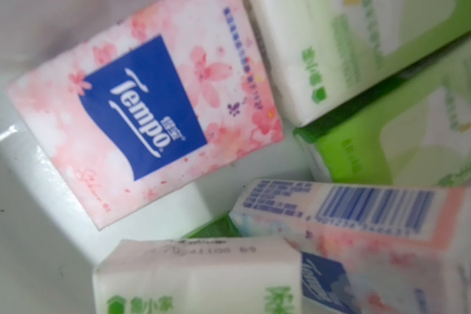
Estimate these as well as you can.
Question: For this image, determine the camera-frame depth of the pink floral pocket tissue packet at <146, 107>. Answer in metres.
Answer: It's about 0.087 metres away.

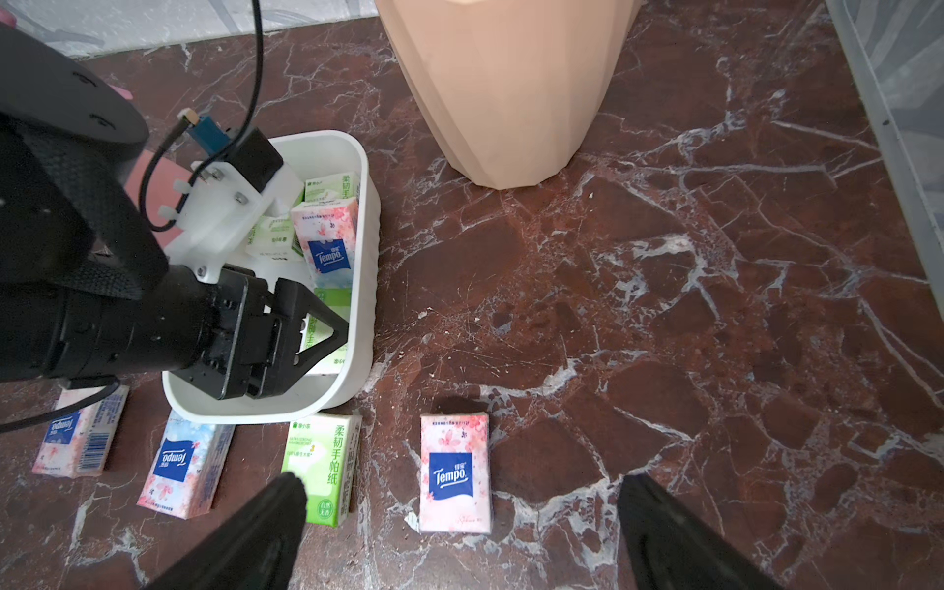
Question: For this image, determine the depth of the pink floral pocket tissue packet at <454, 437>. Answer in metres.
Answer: It's about 0.251 metres away.

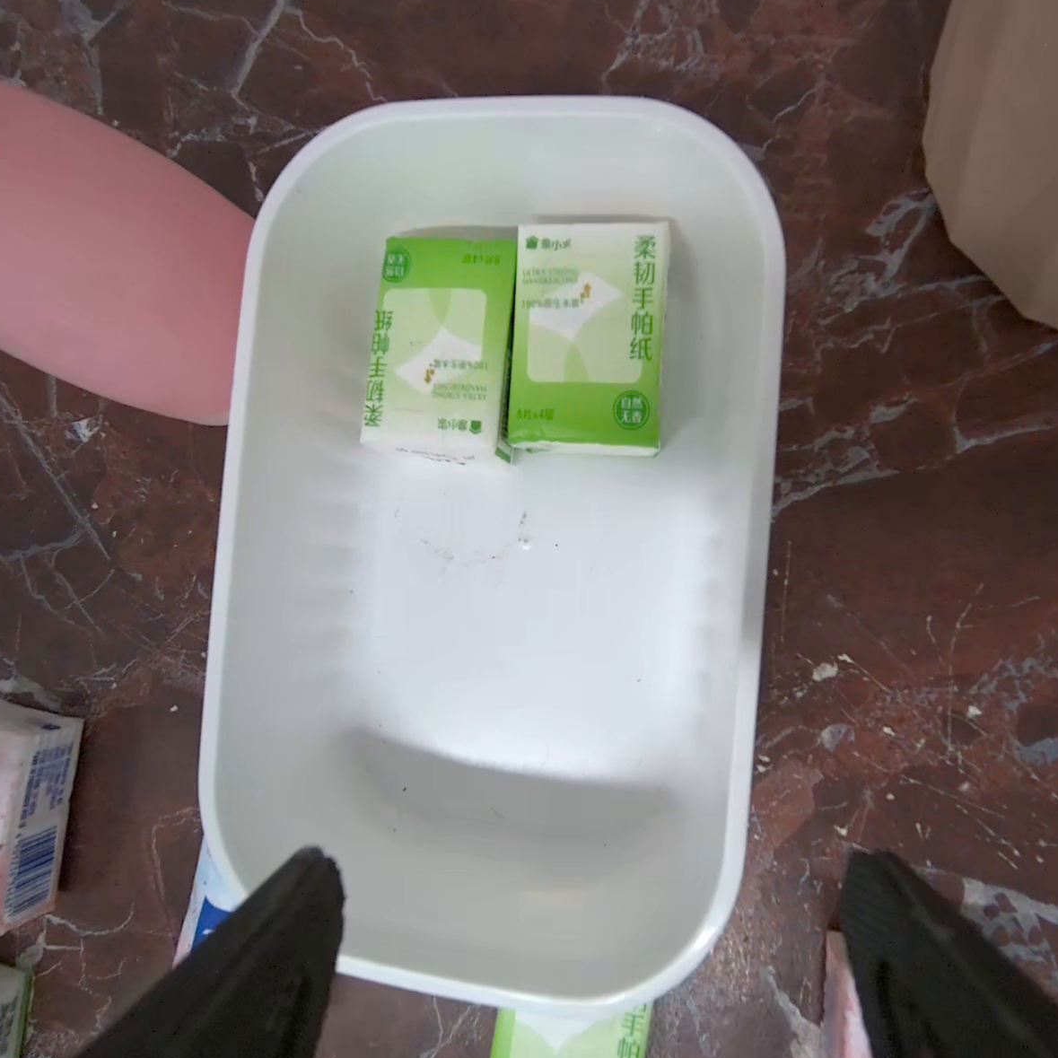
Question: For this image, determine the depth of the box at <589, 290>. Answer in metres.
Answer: It's about 0.208 metres away.

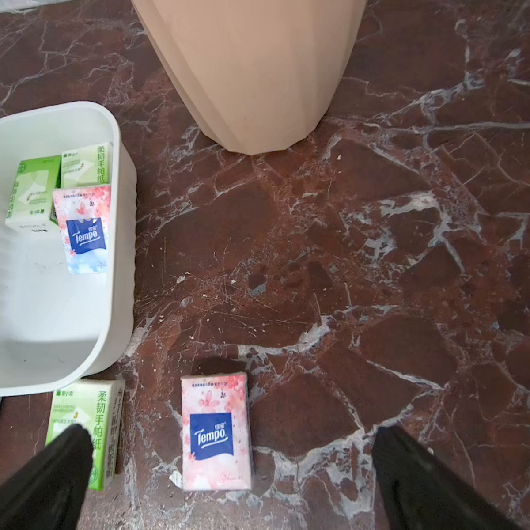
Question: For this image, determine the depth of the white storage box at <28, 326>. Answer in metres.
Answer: It's about 0.300 metres away.

